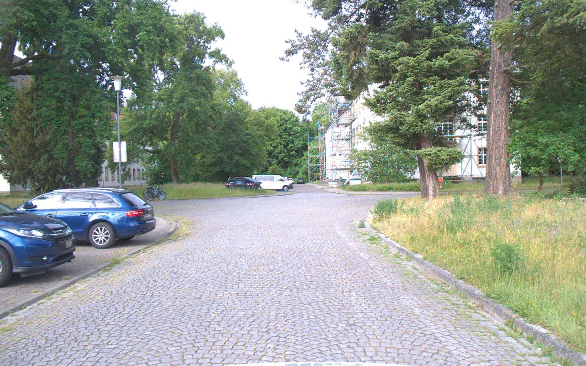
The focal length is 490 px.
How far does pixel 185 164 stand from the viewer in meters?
62.9

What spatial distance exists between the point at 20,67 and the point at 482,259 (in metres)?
29.7

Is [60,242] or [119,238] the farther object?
[119,238]

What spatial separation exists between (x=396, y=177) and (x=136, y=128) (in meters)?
31.7

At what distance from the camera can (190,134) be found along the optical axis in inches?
2606

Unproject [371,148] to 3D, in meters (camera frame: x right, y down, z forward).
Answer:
(7.47, -3.08, 50.09)

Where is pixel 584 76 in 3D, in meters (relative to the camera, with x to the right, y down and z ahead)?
(11.10, -3.81, 19.04)

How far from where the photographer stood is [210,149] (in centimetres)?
7594

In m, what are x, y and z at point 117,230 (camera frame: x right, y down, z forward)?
(-4.53, 1.20, 12.39)

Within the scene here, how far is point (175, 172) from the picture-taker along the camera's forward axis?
209 feet

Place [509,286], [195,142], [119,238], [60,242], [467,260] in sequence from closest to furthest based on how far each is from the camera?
[509,286] < [467,260] < [60,242] < [119,238] < [195,142]

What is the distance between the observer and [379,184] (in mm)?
47846

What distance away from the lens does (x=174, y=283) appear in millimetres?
7590

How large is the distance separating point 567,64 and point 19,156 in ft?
144

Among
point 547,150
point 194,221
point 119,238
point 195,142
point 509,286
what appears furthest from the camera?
point 195,142

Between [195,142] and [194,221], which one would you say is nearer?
[194,221]

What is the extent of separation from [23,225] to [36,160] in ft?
139

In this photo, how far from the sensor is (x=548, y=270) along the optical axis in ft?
19.8

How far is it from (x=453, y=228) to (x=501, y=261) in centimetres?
407

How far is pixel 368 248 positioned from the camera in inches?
436

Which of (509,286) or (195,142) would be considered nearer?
(509,286)

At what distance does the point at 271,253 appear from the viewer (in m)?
10.2

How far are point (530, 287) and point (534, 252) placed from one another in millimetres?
1067
